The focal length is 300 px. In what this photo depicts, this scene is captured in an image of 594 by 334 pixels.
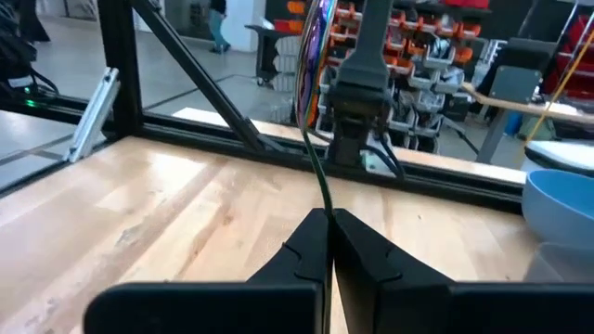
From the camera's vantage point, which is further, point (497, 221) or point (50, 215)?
point (497, 221)

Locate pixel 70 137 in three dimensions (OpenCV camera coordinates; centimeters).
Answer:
(-34.8, -4.6, 45.1)

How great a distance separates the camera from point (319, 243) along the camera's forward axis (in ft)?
0.248

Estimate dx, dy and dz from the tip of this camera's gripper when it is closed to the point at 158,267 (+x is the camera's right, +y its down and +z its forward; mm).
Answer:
(-135, 70, 155)

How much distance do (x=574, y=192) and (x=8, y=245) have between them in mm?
640

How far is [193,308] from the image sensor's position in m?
0.035

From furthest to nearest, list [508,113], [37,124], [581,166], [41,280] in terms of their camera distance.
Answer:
[508,113] > [581,166] > [37,124] > [41,280]

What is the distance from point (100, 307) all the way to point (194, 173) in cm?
40.1

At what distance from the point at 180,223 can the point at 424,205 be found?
1.046 feet

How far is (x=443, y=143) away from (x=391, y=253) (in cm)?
338.2

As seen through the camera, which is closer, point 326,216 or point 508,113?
point 326,216

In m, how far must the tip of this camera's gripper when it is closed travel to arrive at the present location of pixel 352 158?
0.353

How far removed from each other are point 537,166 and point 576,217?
5.433 feet

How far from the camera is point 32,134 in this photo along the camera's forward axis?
0.476 m

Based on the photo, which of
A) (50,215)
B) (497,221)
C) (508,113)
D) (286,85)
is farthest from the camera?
(286,85)

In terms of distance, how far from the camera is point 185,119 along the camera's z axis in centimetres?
53.4

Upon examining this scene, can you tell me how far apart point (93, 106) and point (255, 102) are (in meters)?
2.997

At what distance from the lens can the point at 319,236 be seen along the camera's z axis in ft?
0.263

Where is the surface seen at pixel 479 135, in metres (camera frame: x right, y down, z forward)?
(2.068, -0.370, 3.396)

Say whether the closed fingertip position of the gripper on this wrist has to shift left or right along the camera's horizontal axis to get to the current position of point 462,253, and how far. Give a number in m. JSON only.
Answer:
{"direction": "right", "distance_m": 0.176}

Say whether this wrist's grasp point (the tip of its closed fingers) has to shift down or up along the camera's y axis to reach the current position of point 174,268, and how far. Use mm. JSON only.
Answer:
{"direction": "down", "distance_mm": 71}

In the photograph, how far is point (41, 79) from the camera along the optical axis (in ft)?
1.819

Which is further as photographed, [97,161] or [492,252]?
[97,161]

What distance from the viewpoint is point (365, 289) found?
0.216ft

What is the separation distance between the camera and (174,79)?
3765 millimetres

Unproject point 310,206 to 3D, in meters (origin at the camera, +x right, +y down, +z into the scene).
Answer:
(0.015, 0.049, 0.382)

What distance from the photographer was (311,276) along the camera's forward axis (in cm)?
5.9
